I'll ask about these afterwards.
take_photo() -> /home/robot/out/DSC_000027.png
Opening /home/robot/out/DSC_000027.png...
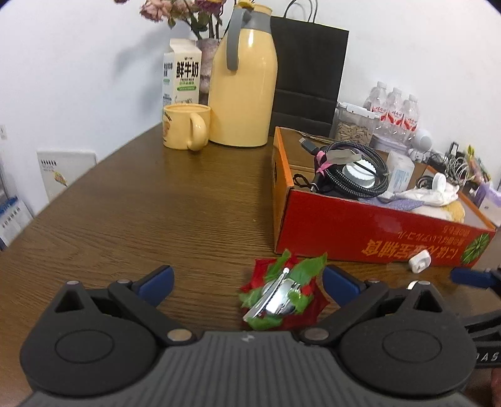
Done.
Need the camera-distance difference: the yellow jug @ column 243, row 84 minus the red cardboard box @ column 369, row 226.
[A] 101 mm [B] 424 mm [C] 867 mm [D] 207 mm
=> D
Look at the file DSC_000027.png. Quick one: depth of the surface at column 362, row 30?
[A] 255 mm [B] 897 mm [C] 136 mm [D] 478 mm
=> D
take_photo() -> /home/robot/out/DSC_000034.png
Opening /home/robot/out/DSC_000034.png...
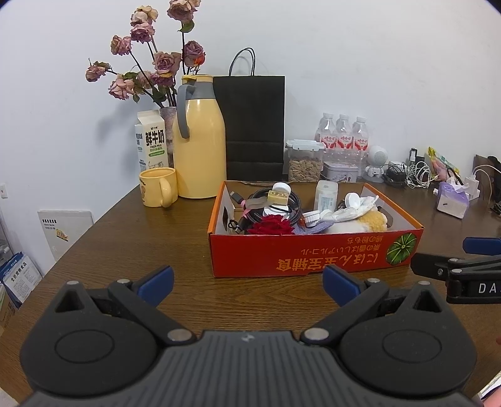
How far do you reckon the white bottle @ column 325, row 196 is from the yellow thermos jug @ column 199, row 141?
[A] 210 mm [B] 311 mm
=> B
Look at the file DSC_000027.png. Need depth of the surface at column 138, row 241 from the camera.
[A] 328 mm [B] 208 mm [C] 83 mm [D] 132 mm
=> B
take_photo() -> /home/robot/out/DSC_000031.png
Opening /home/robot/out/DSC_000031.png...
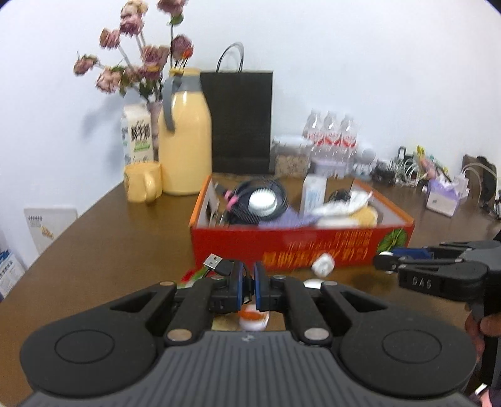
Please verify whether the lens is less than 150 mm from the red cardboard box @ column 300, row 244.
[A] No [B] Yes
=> A
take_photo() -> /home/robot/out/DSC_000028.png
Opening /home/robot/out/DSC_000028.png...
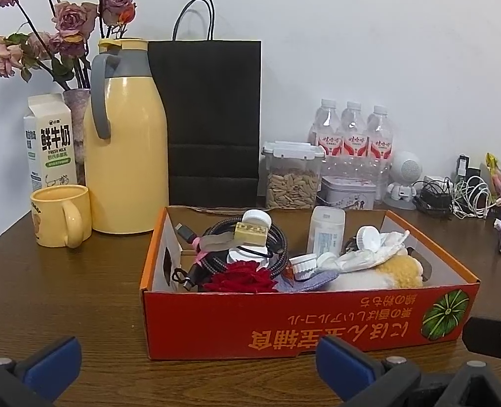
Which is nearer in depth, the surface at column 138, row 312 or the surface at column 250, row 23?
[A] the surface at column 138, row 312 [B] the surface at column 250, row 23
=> A
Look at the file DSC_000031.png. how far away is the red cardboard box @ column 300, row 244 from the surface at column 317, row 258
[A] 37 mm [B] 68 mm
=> A
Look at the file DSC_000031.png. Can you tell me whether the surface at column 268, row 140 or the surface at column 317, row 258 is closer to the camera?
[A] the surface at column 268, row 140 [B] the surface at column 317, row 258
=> B
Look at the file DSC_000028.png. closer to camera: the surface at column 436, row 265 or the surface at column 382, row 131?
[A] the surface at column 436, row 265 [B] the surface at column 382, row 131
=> A
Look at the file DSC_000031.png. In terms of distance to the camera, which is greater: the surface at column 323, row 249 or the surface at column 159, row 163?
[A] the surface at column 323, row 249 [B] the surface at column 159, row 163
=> B
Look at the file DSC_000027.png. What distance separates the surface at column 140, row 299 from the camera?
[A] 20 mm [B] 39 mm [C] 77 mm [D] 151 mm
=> C
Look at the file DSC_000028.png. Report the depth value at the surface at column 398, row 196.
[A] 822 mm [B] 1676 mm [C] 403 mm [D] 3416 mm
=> A
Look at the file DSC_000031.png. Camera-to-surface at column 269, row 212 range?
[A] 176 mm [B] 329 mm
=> B
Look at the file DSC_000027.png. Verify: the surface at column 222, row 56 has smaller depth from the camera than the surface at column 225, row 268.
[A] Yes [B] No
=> B
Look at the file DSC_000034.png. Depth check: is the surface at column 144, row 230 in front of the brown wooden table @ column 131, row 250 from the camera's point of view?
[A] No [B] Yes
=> A
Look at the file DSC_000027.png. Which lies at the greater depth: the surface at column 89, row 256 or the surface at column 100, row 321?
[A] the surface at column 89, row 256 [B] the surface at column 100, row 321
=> A
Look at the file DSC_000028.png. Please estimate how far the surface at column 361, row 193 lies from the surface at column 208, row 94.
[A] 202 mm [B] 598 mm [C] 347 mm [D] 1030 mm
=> C
